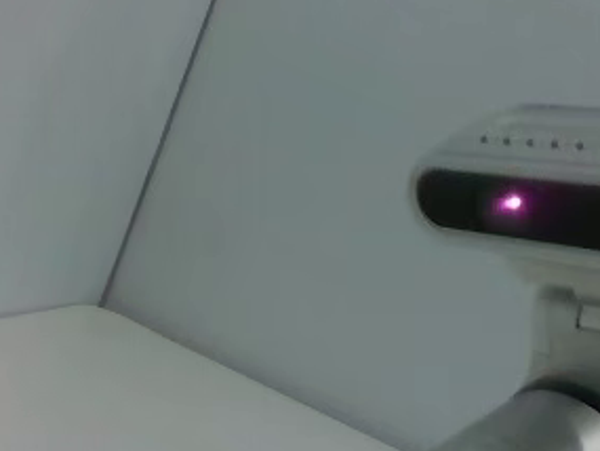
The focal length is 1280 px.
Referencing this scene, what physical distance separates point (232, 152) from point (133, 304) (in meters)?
0.13

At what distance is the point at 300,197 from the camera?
0.88 meters

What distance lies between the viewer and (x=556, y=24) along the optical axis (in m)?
0.84

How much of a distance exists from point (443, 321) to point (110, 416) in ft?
0.84

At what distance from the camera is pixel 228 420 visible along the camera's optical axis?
2.593 ft

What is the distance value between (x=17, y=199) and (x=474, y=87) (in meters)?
0.31

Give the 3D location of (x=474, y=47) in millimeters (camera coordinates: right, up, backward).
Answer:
(115, 117, -852)

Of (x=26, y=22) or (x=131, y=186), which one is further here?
(x=131, y=186)

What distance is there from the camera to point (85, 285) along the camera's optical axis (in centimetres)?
88.5

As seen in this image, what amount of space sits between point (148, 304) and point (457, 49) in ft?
0.92

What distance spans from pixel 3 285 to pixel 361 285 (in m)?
0.24

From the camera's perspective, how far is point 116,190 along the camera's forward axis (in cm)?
87.0

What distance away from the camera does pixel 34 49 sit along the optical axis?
69.9 centimetres

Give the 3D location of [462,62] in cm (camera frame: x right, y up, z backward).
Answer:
(10.7, 10.8, -85.4)

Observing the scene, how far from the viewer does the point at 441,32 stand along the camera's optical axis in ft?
2.81

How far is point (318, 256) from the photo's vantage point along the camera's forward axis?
0.88 metres

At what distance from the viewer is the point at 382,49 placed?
0.87 meters

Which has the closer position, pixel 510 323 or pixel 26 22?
pixel 26 22

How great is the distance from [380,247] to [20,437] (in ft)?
1.05

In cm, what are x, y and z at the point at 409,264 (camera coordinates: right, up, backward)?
(7.4, -2.6, -86.7)
